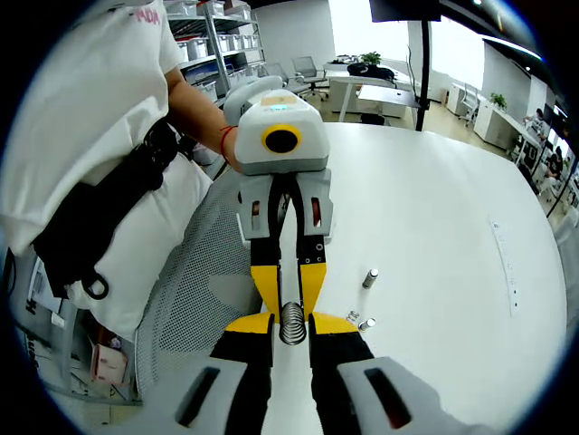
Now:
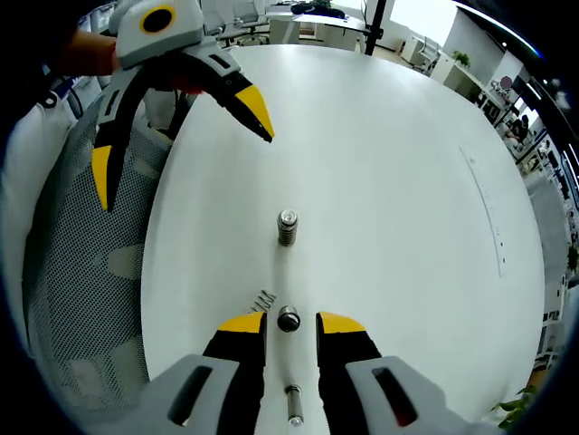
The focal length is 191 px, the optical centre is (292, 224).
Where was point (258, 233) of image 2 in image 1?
[351, 280]
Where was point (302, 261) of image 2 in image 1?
[375, 297]
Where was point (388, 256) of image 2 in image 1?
[424, 297]
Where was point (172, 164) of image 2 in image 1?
[288, 227]
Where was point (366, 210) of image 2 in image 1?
[413, 268]
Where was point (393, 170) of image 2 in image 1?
[432, 241]
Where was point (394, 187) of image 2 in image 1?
[432, 252]
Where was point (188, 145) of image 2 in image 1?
hidden
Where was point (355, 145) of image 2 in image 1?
[409, 224]
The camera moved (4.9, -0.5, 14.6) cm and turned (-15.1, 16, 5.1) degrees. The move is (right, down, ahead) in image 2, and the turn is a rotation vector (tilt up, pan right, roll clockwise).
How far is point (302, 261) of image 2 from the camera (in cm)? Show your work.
Same point in image 1: (375, 297)
Lens distortion: too large to triangulate
Depth ≈ 18.4 cm
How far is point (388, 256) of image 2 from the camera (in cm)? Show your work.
Same point in image 1: (424, 297)
Lens distortion: too large to triangulate
Depth ≈ 18.9 cm
